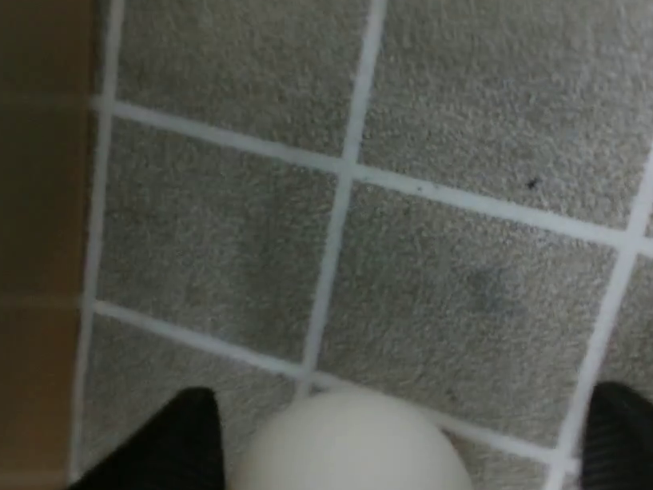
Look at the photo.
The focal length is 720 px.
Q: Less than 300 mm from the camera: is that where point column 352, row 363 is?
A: yep
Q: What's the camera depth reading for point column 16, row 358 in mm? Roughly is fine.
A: 152 mm
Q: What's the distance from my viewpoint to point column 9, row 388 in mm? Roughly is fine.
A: 154 mm
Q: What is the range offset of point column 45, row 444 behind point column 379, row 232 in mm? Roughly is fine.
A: 34 mm
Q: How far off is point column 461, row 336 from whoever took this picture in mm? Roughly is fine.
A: 122 mm
